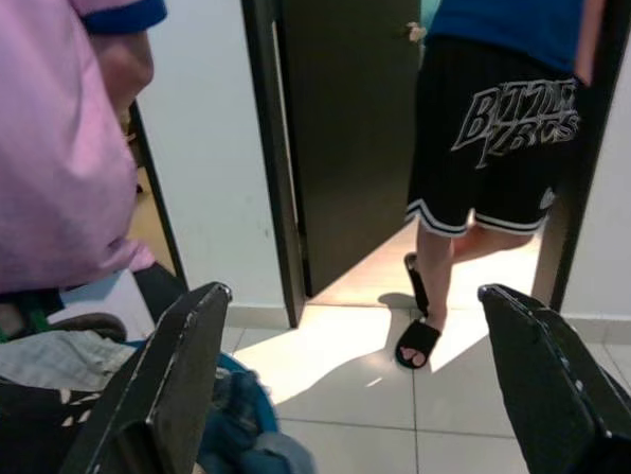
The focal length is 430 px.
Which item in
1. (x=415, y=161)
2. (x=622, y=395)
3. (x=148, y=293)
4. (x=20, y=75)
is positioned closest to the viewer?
(x=622, y=395)

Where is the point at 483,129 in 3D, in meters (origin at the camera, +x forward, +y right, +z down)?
(0.899, 0.350, -0.223)

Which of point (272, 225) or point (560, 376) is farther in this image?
point (272, 225)

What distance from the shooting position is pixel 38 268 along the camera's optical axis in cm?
44.0

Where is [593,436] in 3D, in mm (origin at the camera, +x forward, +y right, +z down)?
(64, 42, 30)

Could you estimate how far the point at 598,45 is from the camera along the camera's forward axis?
919 mm

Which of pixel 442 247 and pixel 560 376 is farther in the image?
pixel 442 247

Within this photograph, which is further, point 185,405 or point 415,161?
point 415,161

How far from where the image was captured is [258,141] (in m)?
1.135

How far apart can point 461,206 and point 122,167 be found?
745 mm

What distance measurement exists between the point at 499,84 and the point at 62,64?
0.773 m

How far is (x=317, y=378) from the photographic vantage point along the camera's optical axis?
1233 mm

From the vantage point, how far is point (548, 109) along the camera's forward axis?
2.970 ft

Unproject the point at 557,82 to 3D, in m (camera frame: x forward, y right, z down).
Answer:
(0.891, 0.503, -0.321)

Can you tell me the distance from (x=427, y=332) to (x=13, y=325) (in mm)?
1055

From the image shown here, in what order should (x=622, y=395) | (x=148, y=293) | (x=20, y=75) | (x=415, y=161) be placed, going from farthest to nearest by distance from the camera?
1. (x=415, y=161)
2. (x=148, y=293)
3. (x=20, y=75)
4. (x=622, y=395)

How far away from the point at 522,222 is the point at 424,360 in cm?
46.5

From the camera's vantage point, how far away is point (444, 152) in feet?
3.057

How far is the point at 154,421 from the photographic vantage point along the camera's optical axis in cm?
6.7

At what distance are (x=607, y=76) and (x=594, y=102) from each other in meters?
0.055

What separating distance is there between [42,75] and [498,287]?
16.00 inches

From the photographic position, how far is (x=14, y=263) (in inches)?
16.66

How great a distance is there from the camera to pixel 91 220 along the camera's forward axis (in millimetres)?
446
